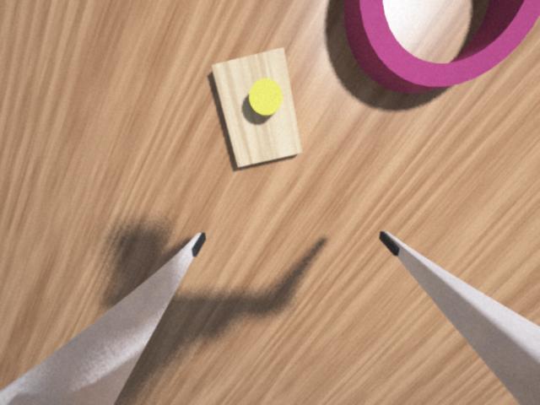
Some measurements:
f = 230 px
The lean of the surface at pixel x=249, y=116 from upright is 90°.
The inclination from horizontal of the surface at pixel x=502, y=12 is 90°.
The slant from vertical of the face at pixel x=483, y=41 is 0°.
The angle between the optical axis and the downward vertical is 17°.
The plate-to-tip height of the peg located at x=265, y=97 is 11 mm.
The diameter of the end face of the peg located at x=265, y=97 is 19 mm.
